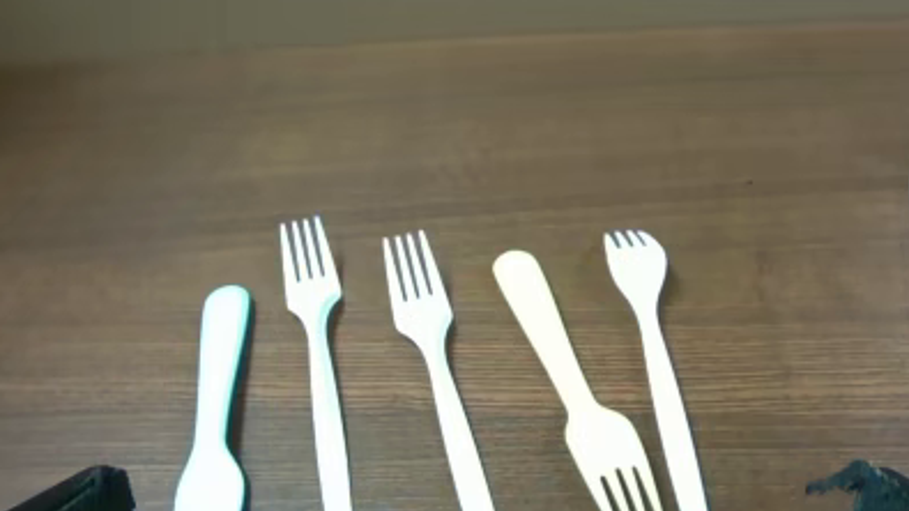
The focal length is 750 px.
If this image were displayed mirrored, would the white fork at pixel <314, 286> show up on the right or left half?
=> Right.
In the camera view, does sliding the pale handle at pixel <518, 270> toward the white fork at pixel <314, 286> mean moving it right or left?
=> Left.
